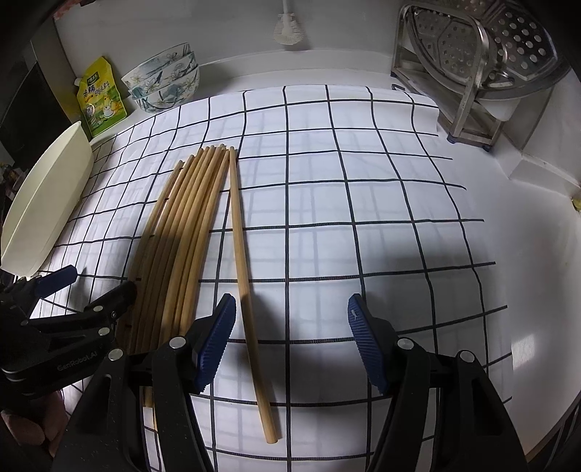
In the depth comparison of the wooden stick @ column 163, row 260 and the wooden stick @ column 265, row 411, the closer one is the wooden stick @ column 265, row 411.
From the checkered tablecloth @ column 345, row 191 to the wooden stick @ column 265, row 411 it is 160 mm.
